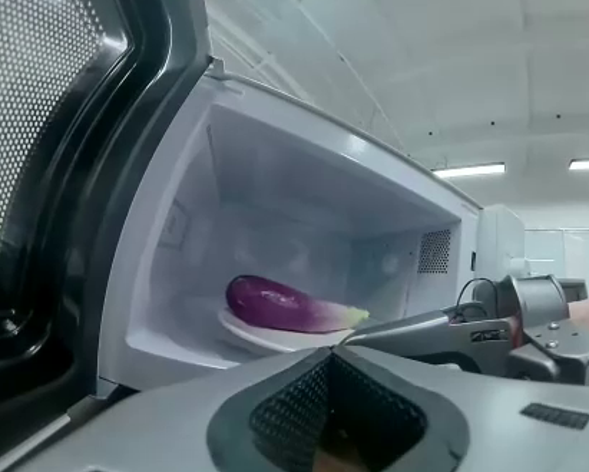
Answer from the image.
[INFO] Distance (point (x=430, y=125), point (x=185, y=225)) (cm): 389.0
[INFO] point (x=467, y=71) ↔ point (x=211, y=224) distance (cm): 338.1
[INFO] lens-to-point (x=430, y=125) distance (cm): 284.4
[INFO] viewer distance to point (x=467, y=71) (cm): 177.5
